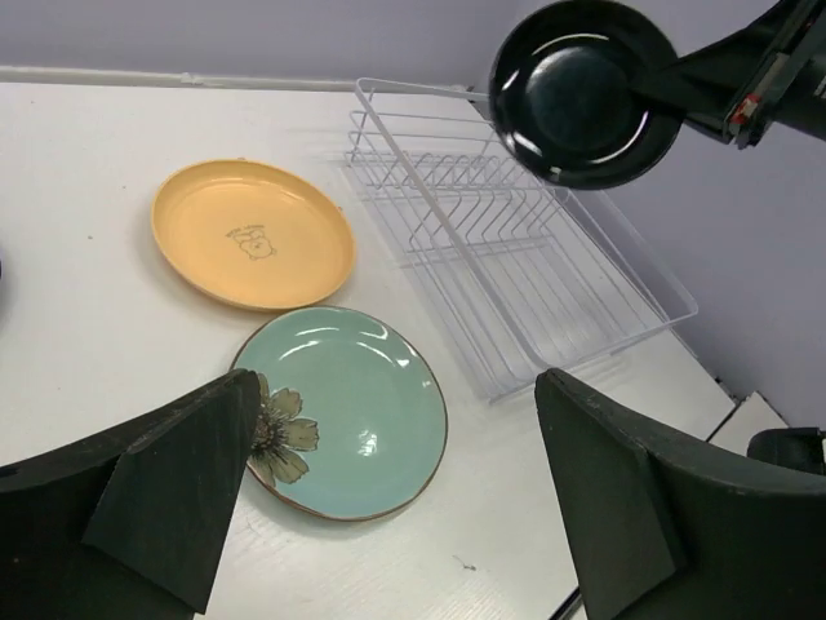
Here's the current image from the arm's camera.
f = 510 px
**Suppose a fan blew on the peach-orange plate at (241,226) from the side that faces away from the centre of the picture. Which way would it get pushed, right or left?**
Right

**If the peach-orange plate at (241,226) were shoved to the left across the picture, would it head toward the middle or the edge?**
The edge

